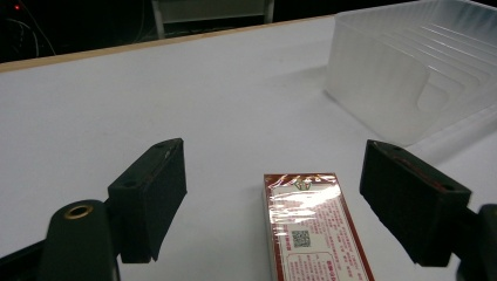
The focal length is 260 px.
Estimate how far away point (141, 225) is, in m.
0.068
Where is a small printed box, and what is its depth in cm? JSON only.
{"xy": [317, 252], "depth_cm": 15.9}
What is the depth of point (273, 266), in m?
0.157
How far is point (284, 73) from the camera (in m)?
0.363
